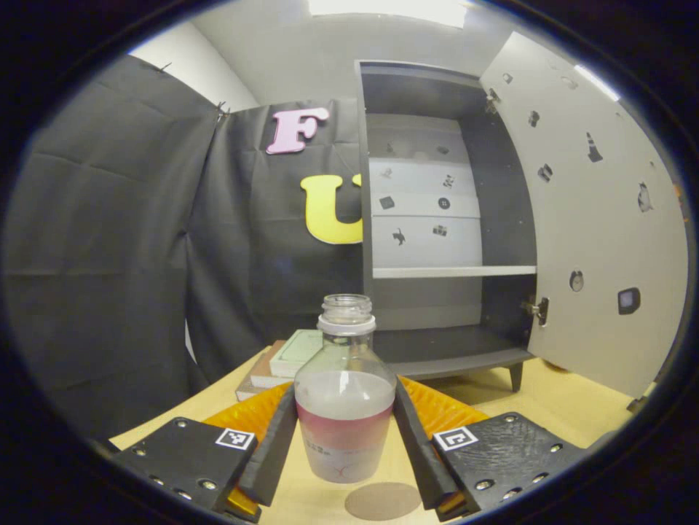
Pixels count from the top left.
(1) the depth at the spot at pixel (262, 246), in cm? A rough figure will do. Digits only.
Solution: 89
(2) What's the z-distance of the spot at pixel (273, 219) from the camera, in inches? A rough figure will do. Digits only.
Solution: 35
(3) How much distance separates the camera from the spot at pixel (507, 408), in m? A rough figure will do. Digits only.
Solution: 0.33
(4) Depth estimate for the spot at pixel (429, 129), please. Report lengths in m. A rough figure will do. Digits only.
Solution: 0.71
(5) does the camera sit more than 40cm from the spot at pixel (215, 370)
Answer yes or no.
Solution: Yes.
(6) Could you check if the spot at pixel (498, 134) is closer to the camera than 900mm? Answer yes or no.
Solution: Yes.
